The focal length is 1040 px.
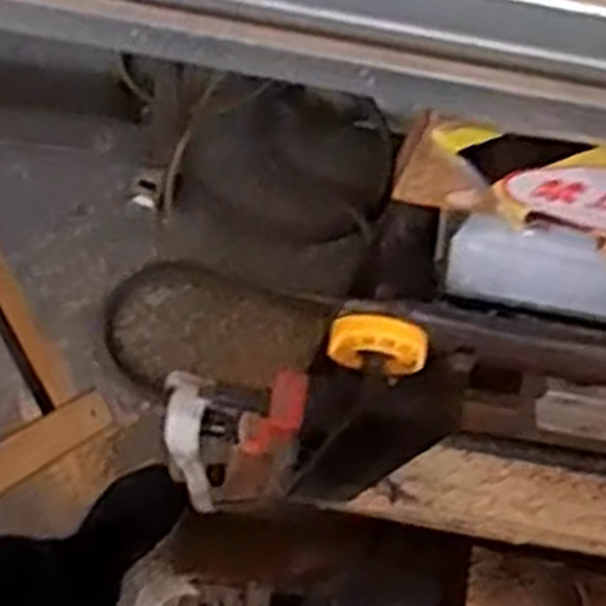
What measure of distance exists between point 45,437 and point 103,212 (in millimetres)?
981

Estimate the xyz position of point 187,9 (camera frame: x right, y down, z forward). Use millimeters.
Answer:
(-36, -92, 323)

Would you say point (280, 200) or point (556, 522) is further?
point (280, 200)

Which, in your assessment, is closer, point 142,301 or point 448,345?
point 448,345

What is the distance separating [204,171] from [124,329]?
12.33 inches

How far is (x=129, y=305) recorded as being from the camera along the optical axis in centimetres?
159.4

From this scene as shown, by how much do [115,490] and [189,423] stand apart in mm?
403

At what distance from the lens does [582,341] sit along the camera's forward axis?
0.52 meters

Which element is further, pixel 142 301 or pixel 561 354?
pixel 142 301

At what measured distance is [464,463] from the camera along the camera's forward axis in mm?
979

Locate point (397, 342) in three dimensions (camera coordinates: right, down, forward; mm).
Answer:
(46, 19, 519)

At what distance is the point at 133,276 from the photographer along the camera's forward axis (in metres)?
1.60

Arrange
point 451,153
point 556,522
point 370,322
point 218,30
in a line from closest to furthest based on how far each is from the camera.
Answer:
point 218,30, point 451,153, point 370,322, point 556,522

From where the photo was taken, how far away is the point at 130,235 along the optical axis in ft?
5.27

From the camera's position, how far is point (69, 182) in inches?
62.20

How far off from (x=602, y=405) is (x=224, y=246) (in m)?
1.08

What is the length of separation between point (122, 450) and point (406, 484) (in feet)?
2.07

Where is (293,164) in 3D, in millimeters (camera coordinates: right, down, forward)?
(-16, -225, 1700)

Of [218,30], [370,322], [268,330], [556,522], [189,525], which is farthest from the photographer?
[268,330]

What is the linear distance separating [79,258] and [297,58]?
4.293 ft

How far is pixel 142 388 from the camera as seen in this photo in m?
1.57

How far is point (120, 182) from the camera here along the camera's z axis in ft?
5.26

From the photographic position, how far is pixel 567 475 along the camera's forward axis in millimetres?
979
